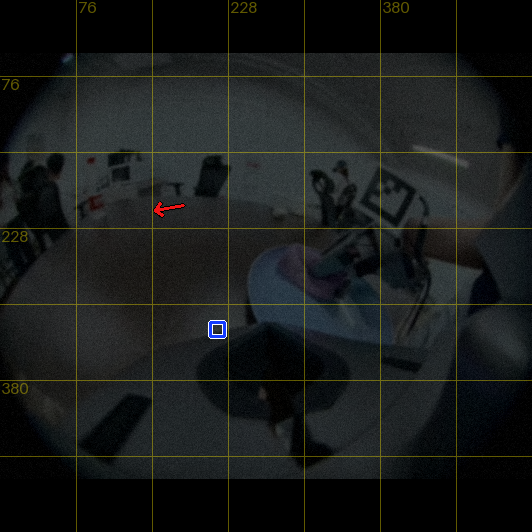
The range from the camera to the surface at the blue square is 131 millimeters.
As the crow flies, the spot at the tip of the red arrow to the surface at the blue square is 500 millimeters.
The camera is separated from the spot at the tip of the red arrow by 356 millimeters.
